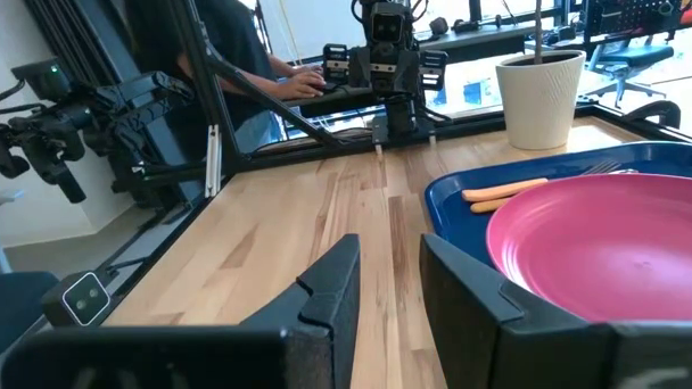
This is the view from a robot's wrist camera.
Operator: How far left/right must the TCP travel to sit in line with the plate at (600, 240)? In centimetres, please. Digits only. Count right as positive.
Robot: 22.1
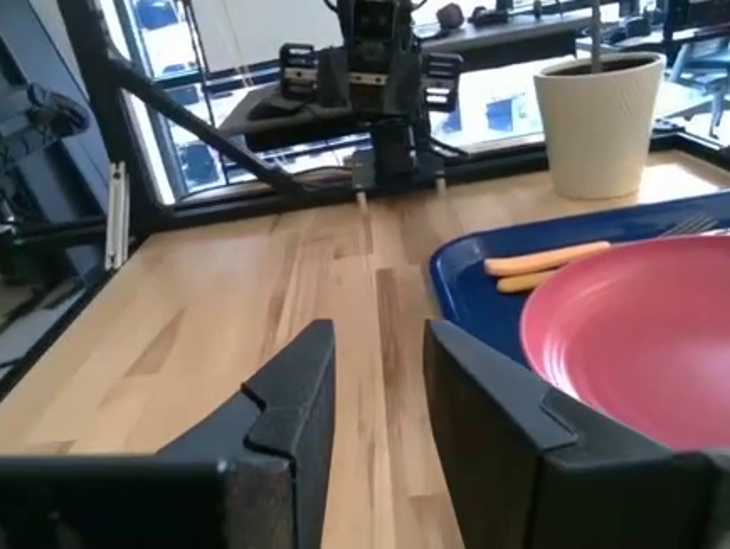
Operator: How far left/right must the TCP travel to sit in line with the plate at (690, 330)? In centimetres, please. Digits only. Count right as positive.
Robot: 22.3
